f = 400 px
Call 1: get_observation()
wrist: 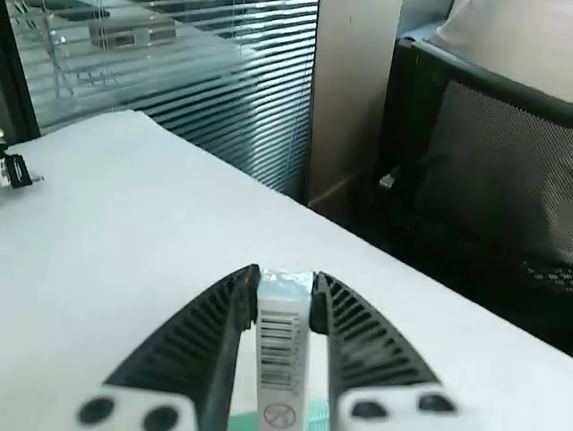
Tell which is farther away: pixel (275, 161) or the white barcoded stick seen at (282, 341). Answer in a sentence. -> Of pixel (275, 161) and the white barcoded stick seen at (282, 341), the more remote from the camera is pixel (275, 161).
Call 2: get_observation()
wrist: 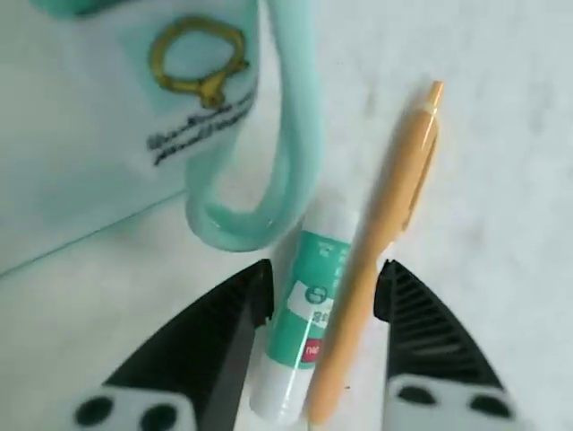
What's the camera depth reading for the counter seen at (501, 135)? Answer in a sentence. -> Along the camera's viewing axis, the counter seen at (501, 135) is 16.8 cm out.
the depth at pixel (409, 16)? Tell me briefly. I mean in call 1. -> Along the camera's viewing axis, pixel (409, 16) is 136.0 cm out.
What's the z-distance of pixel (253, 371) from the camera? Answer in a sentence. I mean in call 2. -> From where the picture was taken, pixel (253, 371) is about 15.6 cm away.
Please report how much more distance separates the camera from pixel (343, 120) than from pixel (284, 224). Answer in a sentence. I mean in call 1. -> Pixel (343, 120) sits deeper in the scene than pixel (284, 224), by 77.7 cm.
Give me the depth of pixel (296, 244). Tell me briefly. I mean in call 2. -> In camera coordinates, pixel (296, 244) has a depth of 16.2 cm.
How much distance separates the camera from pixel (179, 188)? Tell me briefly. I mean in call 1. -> The range from the camera to pixel (179, 188) is 56.5 cm.
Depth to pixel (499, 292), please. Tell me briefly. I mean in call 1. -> The distance between the lens and pixel (499, 292) is 75.1 cm.
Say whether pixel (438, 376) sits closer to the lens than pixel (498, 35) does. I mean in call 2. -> yes
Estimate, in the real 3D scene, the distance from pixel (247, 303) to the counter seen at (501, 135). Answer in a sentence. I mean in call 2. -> Between pixel (247, 303) and the counter seen at (501, 135), the distance is 12.8 cm.
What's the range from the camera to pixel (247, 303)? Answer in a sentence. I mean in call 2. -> As far as I can tell, pixel (247, 303) is 11.1 cm from the camera.
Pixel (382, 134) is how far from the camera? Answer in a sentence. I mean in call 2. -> As far as I can tell, pixel (382, 134) is 16.3 cm from the camera.
